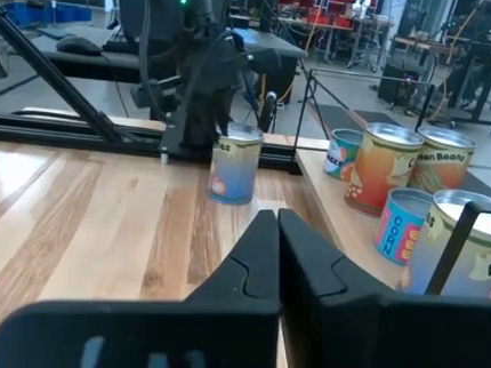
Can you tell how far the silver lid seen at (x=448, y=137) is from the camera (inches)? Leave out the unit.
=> 17.8
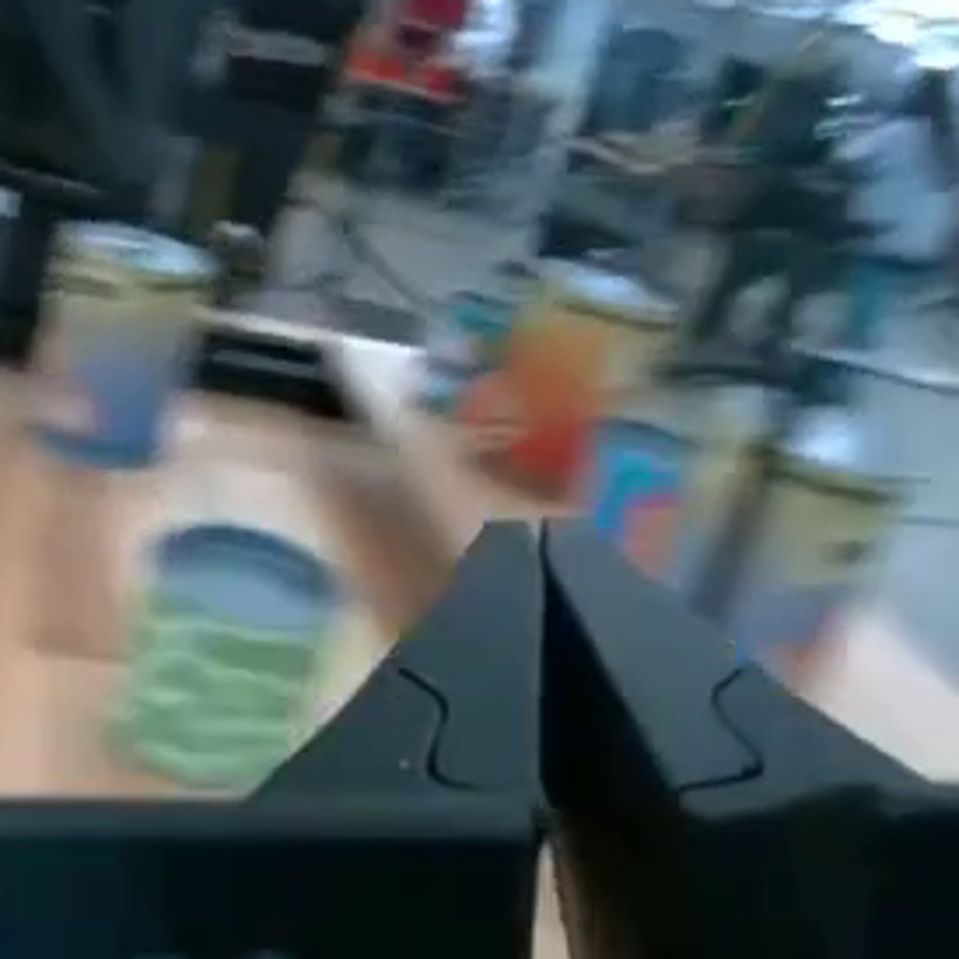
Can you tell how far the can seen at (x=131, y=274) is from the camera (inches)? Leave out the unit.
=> 20.0
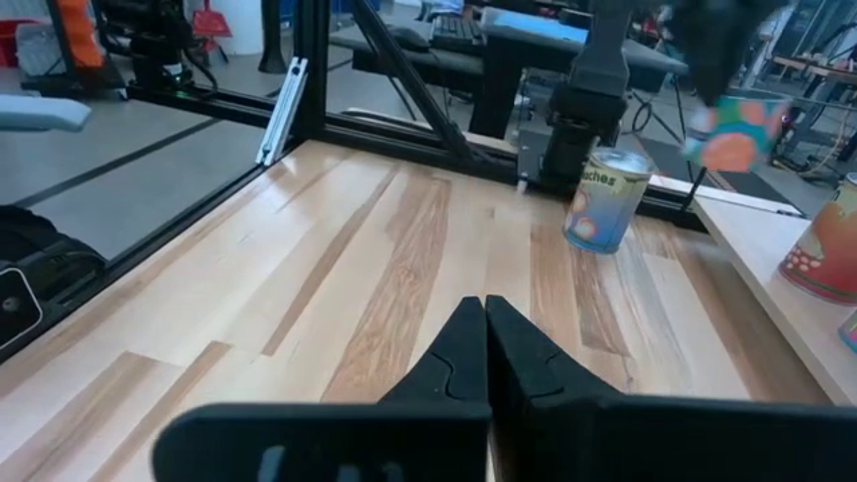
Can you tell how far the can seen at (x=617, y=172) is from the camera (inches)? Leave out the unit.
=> 17.4
